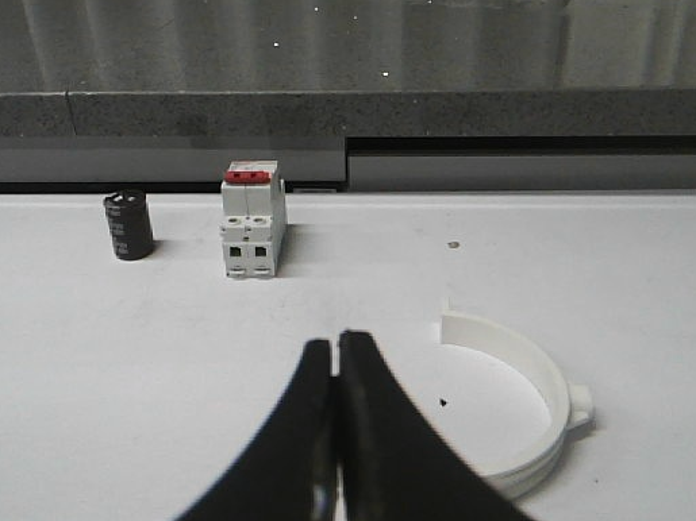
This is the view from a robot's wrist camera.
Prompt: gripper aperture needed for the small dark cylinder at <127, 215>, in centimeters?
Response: 2.8 cm

